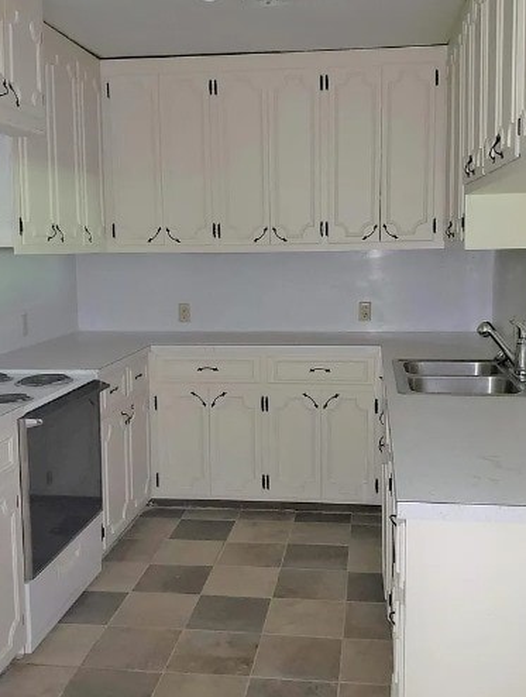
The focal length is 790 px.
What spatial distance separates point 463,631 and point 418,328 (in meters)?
2.83

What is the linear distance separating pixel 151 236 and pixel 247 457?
1.25 meters

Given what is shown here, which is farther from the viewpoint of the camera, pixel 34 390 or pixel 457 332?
pixel 457 332

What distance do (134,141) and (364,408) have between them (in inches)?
70.8

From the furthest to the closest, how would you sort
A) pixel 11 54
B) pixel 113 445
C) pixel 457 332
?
pixel 457 332, pixel 113 445, pixel 11 54

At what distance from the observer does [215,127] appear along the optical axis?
157 inches

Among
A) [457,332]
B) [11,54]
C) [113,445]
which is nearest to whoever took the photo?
[11,54]

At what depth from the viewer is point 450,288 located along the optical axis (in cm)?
426

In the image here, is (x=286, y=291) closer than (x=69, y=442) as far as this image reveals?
No

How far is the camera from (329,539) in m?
3.73

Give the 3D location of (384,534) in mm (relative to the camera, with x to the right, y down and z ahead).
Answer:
(469, 716, 3057)

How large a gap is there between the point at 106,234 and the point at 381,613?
2.33m

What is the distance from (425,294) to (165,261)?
146 centimetres

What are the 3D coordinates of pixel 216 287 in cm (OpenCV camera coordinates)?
(-26, -35, 446)

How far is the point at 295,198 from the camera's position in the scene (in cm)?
397

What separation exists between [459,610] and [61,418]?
170cm

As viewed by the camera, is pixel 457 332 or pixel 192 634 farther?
pixel 457 332

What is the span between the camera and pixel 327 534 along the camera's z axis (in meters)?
3.80

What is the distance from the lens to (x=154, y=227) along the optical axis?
4106mm

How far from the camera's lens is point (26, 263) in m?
3.85

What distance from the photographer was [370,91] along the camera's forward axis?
12.6ft

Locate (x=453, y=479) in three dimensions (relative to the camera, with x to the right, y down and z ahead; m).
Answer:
(0.41, 0.28, 1.72)

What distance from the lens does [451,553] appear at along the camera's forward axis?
1.59 m
